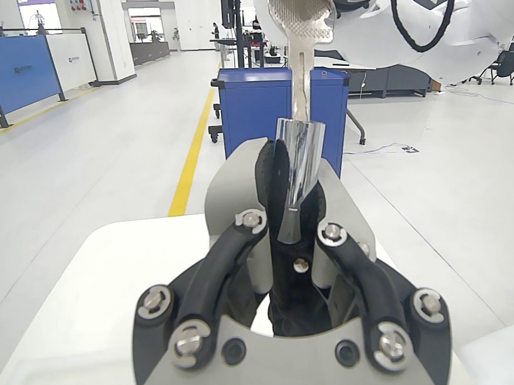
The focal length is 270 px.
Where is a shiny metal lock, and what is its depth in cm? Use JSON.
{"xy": [300, 170], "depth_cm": 11.1}
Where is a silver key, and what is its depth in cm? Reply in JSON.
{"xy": [300, 14], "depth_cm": 13.3}
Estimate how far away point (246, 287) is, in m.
0.087
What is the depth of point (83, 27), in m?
4.708
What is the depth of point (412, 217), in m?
1.601
